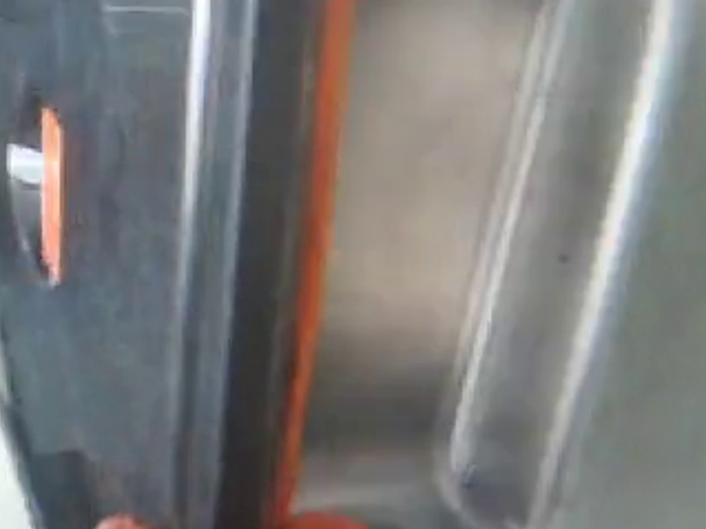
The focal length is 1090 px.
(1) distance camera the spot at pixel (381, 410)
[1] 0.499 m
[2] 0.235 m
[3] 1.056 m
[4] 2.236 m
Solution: [2]
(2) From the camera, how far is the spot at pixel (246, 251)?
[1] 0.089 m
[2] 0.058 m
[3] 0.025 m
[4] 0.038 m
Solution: [1]
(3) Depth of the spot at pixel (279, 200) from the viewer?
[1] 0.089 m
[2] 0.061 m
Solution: [1]
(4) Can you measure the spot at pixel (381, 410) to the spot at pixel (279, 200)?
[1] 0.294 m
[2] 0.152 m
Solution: [2]
